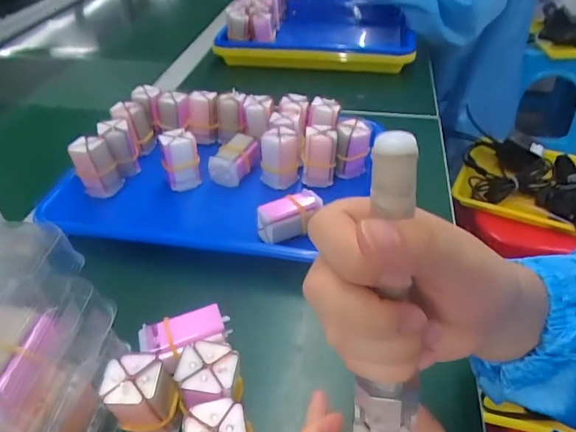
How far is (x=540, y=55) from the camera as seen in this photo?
150.9cm

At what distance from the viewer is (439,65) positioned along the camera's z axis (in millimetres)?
906

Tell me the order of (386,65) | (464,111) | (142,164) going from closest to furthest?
(142,164) < (386,65) < (464,111)

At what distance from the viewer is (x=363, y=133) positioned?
0.468 metres

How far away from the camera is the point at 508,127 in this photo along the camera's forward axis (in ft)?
4.895

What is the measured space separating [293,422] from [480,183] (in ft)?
2.277

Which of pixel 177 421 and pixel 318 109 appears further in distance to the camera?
pixel 318 109

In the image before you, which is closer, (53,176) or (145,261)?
(145,261)

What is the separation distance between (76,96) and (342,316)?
77.7 cm

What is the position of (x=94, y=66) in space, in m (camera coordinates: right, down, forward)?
(-0.336, -0.259, 0.774)

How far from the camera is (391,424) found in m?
0.213

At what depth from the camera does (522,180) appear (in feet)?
2.832

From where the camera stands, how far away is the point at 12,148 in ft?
2.068

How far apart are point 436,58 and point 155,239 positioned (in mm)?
714

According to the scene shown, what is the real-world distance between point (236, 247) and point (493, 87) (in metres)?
1.016

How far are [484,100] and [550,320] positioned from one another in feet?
3.470

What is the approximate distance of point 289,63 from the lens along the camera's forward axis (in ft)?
2.415

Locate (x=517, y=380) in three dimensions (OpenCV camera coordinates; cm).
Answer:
(13.0, 9.3, 25.3)

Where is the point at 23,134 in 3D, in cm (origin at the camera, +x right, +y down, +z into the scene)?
(-37.6, -11.6, 63.7)

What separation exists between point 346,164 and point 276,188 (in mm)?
80

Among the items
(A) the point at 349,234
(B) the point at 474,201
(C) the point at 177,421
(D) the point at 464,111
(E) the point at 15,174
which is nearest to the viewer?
(A) the point at 349,234

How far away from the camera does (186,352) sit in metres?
0.275
